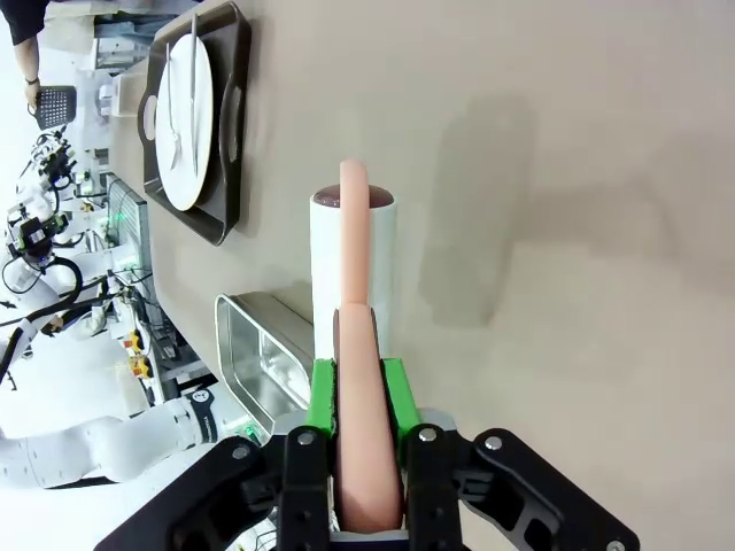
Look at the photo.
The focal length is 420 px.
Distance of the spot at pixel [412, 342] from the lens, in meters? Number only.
0.304

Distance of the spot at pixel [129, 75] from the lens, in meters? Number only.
1.322

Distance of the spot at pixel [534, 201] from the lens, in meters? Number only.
0.214

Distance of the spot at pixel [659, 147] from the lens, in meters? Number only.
0.157

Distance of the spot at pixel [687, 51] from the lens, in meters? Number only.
0.132

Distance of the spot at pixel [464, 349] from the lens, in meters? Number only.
0.270

